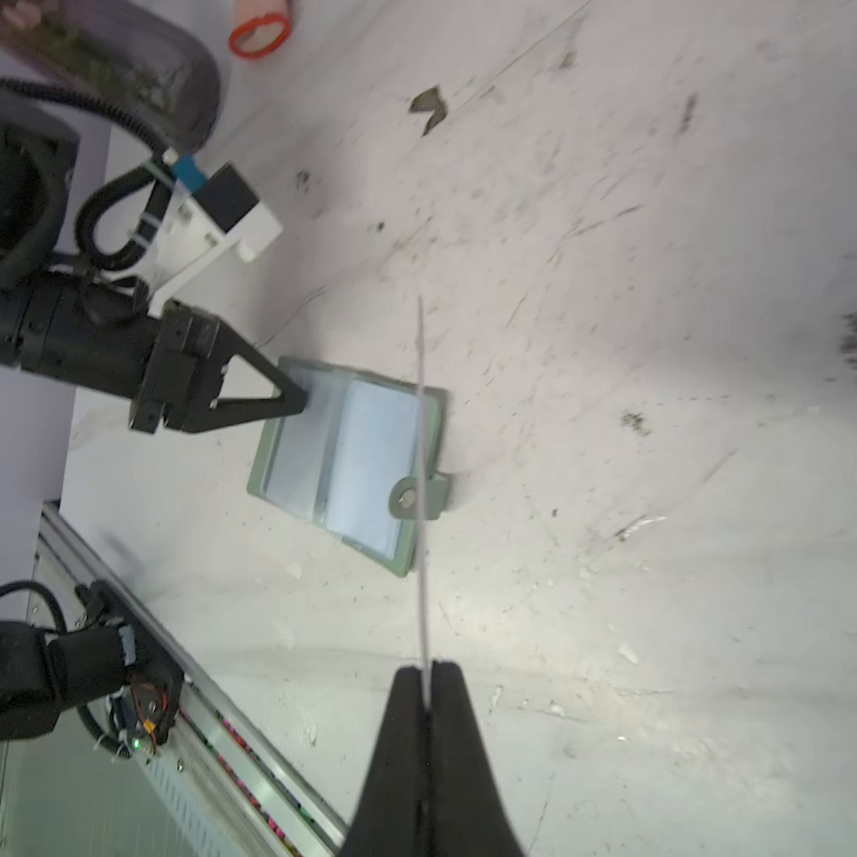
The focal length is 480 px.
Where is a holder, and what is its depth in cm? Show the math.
Location: (361, 452)
Opposite edges: (328, 531), (367, 373)
Apparent span = √((367 − 328)² + (531 − 373)²) = 163 px
True span ≈ 10.6 cm
Depth = focal length × true span ÷ apparent span = 480 × 10.6 ÷ 163 = 31.2 cm
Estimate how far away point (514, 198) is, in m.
0.264
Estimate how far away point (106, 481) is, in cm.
56.2
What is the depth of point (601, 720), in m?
0.224
